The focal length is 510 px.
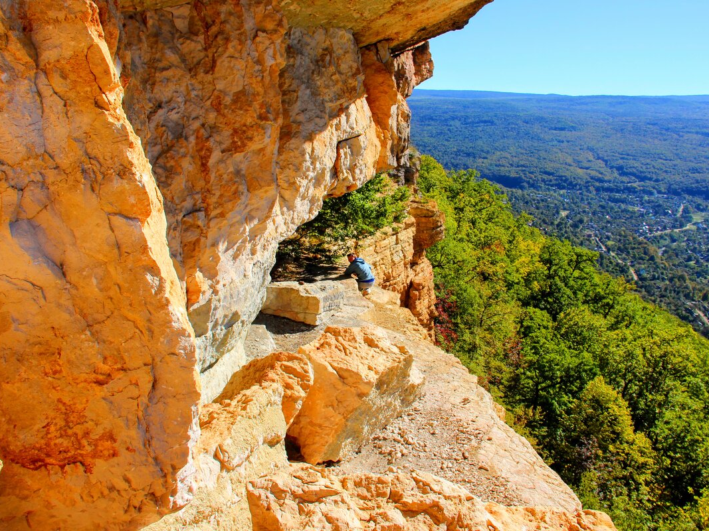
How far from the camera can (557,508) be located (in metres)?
6.63

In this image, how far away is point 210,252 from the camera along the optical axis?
5932 millimetres

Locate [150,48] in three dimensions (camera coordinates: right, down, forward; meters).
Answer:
(-2.10, -2.24, 5.33)

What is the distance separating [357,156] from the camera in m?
9.31

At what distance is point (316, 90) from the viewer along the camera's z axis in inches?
308

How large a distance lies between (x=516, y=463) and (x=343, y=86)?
637 centimetres

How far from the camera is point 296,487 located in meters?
4.16

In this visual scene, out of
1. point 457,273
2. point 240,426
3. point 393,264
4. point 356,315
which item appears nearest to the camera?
point 240,426

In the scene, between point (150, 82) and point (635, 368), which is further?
point (635, 368)

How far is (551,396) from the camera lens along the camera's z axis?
66.9ft

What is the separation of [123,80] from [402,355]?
4.90m

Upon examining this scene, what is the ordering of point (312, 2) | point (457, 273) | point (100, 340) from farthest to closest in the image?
point (457, 273) > point (312, 2) > point (100, 340)

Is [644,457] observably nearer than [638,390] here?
Yes

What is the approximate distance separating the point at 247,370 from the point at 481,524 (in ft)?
10.3

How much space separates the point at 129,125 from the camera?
138 inches

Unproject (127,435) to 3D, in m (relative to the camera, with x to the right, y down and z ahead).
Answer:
(-1.61, 1.21, 3.67)

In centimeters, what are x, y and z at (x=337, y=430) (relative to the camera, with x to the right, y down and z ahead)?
(-20, 205, 637)

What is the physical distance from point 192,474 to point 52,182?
2366 millimetres

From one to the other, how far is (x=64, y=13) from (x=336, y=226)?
1076 centimetres

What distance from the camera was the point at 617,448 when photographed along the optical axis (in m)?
16.9

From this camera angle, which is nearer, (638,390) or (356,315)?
(356,315)

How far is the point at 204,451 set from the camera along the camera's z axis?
4344mm

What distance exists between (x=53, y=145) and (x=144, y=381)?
67.0 inches
